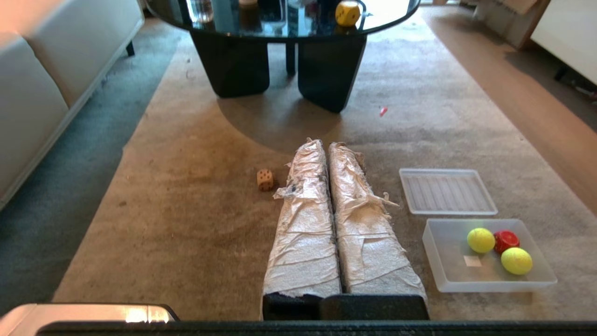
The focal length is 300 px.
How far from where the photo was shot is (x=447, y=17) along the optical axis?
2052 millimetres

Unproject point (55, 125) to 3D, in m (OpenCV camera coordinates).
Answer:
(-0.756, -0.143, 0.923)

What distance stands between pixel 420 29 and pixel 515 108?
85.7 cm

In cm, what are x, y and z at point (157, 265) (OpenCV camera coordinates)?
(-38.2, 25.1, 80.8)

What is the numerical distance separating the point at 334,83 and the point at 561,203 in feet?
2.85

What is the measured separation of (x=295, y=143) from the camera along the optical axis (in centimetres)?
113.0

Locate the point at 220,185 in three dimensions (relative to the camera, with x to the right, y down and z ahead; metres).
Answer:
(-0.261, 0.047, 0.996)

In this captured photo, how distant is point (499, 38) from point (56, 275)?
95.16 inches

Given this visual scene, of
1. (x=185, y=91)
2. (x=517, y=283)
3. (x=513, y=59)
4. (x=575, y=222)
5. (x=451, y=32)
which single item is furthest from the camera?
(x=451, y=32)

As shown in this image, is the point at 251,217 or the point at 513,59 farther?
the point at 513,59

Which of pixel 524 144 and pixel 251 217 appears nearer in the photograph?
pixel 251 217

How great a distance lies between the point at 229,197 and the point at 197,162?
20.8cm

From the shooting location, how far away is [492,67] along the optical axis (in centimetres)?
159.1

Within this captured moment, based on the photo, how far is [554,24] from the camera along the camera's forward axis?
1.47m

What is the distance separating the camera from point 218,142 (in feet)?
3.75

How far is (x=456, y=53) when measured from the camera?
169.0 centimetres

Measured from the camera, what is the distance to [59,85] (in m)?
0.93

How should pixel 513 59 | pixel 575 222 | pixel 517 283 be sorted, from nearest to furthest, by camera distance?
pixel 517 283, pixel 575 222, pixel 513 59

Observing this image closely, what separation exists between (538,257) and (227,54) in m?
1.20

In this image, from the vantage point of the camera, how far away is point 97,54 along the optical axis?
3.681ft

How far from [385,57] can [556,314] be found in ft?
4.35

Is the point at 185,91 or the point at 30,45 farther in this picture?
the point at 185,91

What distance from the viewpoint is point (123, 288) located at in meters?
0.77
